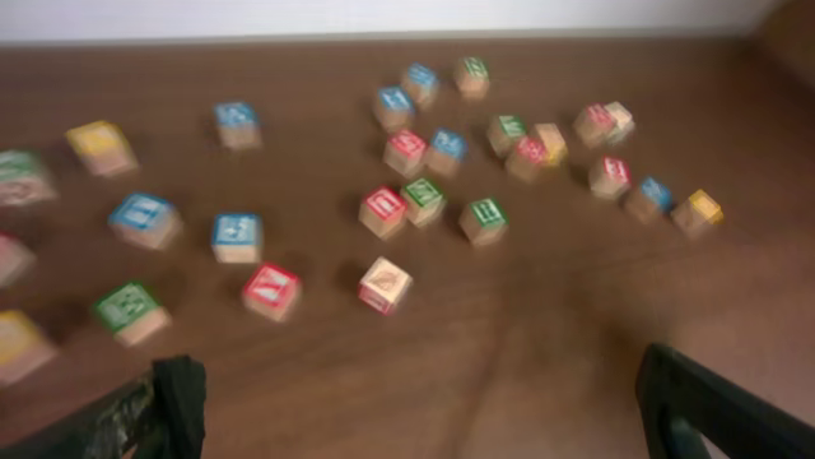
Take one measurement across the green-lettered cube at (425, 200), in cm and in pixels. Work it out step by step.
Real span ≈ 3.6 cm
Edge pixels: (408, 209), (441, 192)
Span in pixels = √((441 - 408)² + (209 - 192)²) = 37 px
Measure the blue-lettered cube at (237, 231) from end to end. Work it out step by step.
Real span ≈ 4.0 cm
Edge pixels: (237, 214), (237, 262)
Span in pixels = 262 - 214 = 48 px
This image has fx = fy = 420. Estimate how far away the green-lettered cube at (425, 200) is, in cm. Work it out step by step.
Depth = focal length × real span / span in pixels = 420 × 3.6 / 37 = 40.9 cm
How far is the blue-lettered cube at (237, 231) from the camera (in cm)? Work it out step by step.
Depth = focal length × real span / span in pixels = 420 × 4.0 / 48 = 35.0 cm
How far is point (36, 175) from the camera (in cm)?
33.9
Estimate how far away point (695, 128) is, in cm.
60.8
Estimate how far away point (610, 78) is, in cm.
63.5
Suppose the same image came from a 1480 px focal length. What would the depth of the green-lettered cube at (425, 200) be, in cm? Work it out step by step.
Depth = focal length × real span / span in pixels = 1480 × 3.6 / 37 = 144.0 cm
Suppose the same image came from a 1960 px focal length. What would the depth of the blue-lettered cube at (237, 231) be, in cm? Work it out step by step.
Depth = focal length × real span / span in pixels = 1960 × 4.0 / 48 = 163.3 cm
